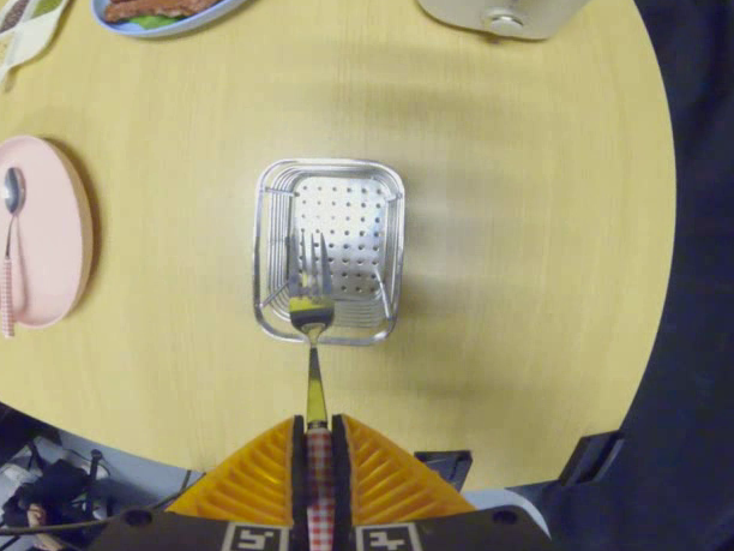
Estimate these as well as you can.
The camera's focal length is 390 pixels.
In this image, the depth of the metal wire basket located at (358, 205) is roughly 281 mm.
